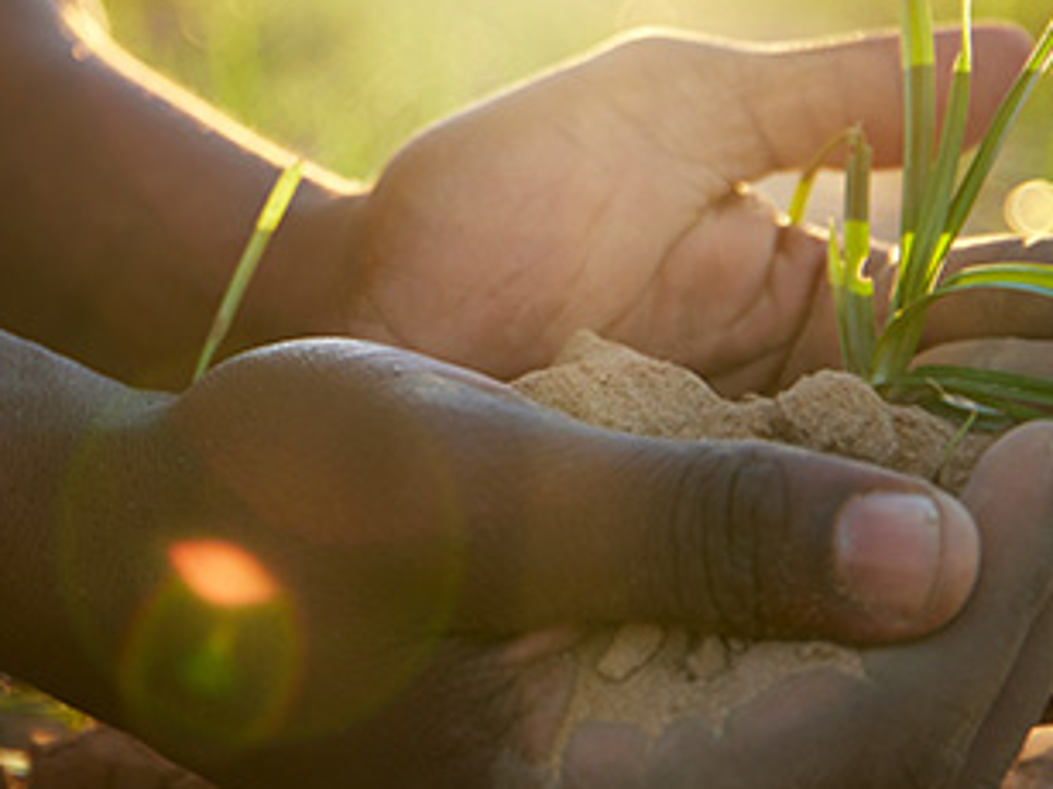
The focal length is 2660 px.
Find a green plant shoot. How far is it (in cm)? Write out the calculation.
Pixel: (248, 262)
Edge pixels: (193, 379), (296, 162)
Size in the image = sqrt((296 - 193)**2 + (379 - 162)**2) = 240 px
True size ~ 4.2 cm
Depth = focal length * true size / size in the image = 2660 * 4.2 / 240 = 46.5 cm
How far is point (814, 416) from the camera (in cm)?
41.1
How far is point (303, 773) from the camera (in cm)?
38.1
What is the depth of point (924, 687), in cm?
36.9
